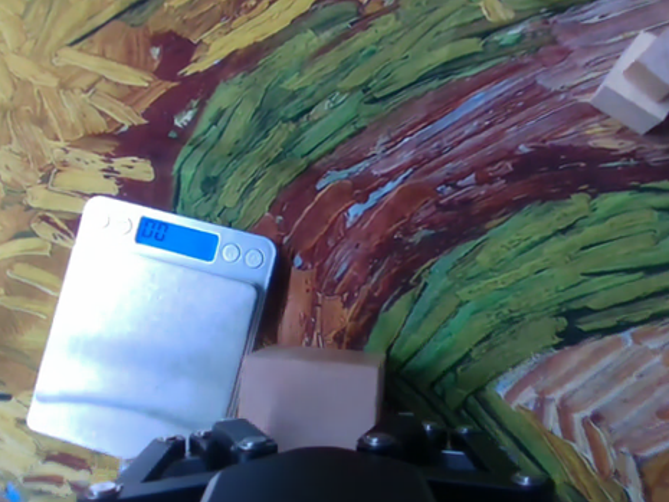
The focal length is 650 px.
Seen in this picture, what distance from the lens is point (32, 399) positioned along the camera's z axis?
343 mm

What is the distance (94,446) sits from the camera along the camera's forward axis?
324 millimetres

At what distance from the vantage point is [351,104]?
0.329 metres

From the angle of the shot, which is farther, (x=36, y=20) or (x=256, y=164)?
(x=36, y=20)

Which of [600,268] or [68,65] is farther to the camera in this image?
[68,65]

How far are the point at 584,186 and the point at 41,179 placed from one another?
27.9 centimetres

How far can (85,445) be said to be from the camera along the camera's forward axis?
325 millimetres

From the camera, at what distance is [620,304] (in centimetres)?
30.6

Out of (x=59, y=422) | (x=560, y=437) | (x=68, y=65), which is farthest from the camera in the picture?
(x=68, y=65)

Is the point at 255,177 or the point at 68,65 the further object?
the point at 68,65

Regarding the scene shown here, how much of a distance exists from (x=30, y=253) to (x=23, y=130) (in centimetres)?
6.8

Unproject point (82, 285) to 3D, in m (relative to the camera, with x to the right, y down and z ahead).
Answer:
(-0.127, 0.017, 0.328)

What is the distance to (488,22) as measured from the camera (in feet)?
1.053

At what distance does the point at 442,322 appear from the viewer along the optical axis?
0.315 m

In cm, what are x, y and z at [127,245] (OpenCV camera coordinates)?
(-10.5, -0.3, 32.9)

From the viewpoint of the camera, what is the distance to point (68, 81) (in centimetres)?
35.0

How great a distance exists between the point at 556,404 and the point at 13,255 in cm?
28.6

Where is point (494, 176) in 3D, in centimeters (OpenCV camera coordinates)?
(7.8, -3.6, 31.6)

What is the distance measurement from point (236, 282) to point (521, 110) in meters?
0.162

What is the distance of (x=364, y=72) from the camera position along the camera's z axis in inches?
12.93

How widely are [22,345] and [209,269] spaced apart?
0.113 m

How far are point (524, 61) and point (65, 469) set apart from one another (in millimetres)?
310

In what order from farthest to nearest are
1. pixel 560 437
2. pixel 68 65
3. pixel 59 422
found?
pixel 68 65
pixel 59 422
pixel 560 437
